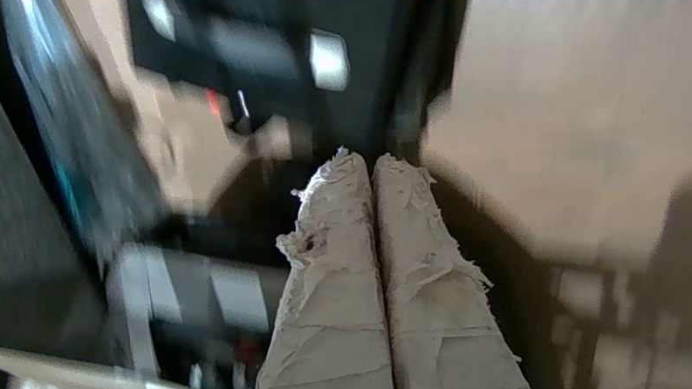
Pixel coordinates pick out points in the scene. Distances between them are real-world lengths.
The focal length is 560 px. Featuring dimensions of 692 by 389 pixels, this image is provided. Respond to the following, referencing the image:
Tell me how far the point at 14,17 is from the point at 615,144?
78.6 centimetres

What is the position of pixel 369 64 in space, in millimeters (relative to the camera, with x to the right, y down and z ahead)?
(19, -108, 471)

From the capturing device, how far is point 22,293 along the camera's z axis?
2.716 ft

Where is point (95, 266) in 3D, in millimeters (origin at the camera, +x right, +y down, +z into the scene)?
(-433, 125, 951)

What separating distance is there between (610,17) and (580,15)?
0.025 m

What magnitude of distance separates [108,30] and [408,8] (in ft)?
1.671

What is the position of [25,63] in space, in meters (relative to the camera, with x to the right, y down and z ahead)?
(-0.466, -0.191, 0.800)

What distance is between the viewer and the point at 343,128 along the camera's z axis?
52.1 cm

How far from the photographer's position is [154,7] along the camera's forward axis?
0.523 metres

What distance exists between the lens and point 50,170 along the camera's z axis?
34.07 inches

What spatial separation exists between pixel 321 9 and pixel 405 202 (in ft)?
1.282

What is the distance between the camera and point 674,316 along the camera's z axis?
0.668 meters

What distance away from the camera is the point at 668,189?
589 mm

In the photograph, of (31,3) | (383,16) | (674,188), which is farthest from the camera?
(31,3)

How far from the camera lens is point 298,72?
50.4 cm

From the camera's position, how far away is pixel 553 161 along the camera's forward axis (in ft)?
2.036

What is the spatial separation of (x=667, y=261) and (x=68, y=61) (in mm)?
813

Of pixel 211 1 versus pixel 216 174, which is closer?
pixel 211 1

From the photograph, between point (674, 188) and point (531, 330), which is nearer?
point (674, 188)

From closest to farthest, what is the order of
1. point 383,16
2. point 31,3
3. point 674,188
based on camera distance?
1. point 383,16
2. point 674,188
3. point 31,3

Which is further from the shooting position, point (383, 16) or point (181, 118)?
point (181, 118)

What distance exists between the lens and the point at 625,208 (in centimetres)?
61.9

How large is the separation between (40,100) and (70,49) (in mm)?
98
